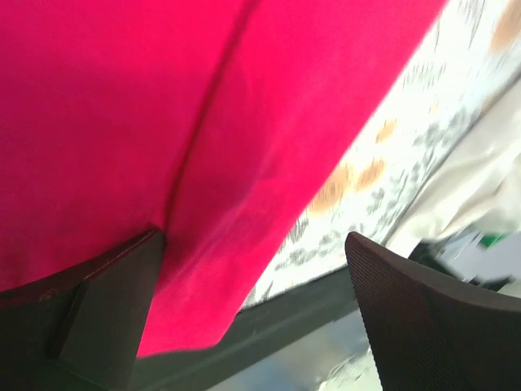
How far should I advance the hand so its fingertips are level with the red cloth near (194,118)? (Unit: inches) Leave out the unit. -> 0.8
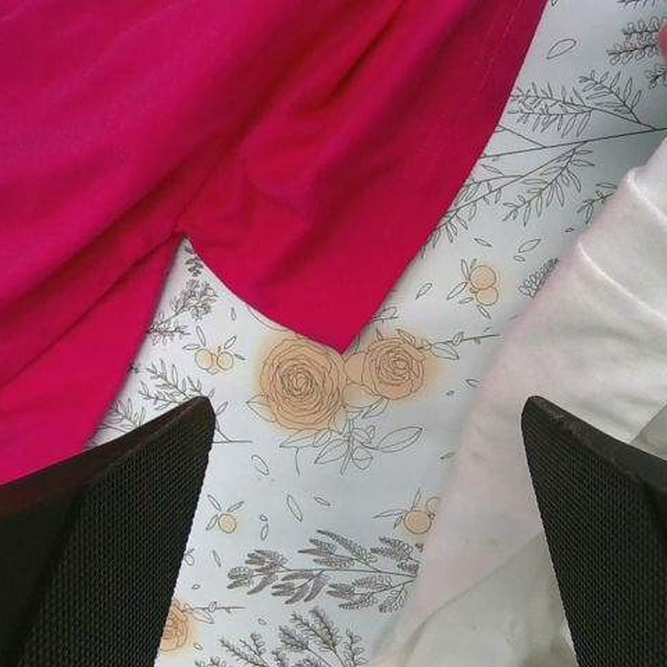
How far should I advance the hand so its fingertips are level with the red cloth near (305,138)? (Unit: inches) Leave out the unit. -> 4.7
